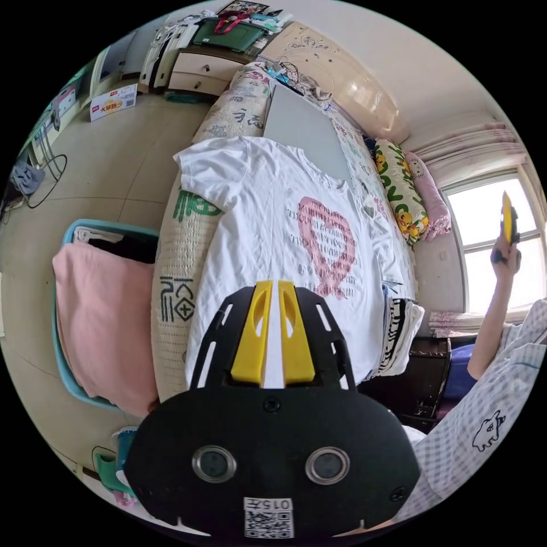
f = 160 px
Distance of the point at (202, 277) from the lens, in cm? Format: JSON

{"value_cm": 27.2}

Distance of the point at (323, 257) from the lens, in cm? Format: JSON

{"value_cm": 44.3}

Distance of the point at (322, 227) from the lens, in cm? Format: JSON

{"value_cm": 46.6}

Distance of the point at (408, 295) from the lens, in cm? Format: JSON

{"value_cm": 108.2}

